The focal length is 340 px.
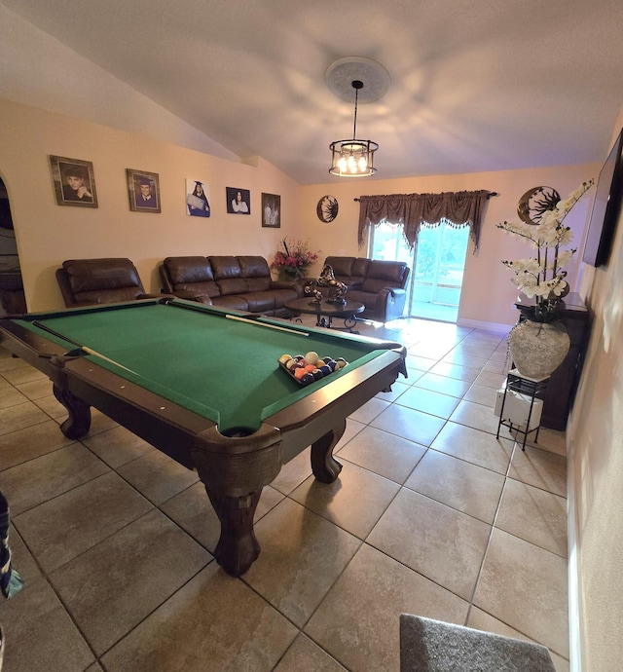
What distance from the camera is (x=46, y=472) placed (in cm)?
204

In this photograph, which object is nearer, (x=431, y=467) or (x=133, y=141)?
(x=431, y=467)

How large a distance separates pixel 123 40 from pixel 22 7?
920 millimetres

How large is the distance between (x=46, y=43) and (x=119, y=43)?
2.92ft

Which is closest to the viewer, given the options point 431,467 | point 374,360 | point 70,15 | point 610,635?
point 610,635

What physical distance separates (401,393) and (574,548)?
178cm

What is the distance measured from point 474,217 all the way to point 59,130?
5584 mm

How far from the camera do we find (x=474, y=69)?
309 cm

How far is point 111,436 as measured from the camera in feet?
7.89

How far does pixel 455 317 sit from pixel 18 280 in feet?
23.4

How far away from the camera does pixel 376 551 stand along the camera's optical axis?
1.58 meters

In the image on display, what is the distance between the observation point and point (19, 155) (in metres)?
3.60

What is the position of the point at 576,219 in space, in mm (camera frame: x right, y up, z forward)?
(3642, 1597, 4727)

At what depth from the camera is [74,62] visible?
3963mm

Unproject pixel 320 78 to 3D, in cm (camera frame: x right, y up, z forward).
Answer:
(10, 270, 361)

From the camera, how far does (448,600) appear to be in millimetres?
1374

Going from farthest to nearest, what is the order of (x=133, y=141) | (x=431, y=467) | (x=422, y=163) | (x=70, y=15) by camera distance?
(x=422, y=163)
(x=133, y=141)
(x=70, y=15)
(x=431, y=467)

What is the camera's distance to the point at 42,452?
2.22 metres

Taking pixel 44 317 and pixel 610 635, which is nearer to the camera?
pixel 610 635

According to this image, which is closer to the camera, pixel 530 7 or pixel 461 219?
pixel 530 7

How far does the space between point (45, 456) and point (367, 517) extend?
6.65 feet

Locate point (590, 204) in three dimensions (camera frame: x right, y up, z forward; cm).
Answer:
(373, 176, 460)

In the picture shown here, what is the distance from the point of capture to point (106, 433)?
2441 mm
